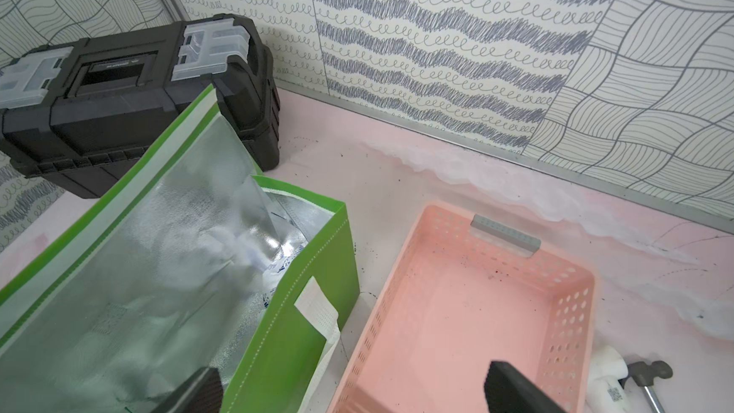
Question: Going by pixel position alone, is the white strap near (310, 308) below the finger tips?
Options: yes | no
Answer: no

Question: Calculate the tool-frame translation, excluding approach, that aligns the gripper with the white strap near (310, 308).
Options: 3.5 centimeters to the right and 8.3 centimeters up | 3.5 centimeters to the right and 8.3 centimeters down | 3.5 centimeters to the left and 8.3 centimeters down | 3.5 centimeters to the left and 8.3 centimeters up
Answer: 3.5 centimeters to the left and 8.3 centimeters down

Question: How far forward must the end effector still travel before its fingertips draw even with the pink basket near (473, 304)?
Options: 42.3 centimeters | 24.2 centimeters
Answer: 24.2 centimeters

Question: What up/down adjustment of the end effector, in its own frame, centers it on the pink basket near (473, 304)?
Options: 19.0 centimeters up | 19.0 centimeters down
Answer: 19.0 centimeters down

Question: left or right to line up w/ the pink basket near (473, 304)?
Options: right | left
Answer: right

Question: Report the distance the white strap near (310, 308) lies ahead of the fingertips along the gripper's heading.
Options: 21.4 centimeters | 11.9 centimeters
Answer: 11.9 centimeters

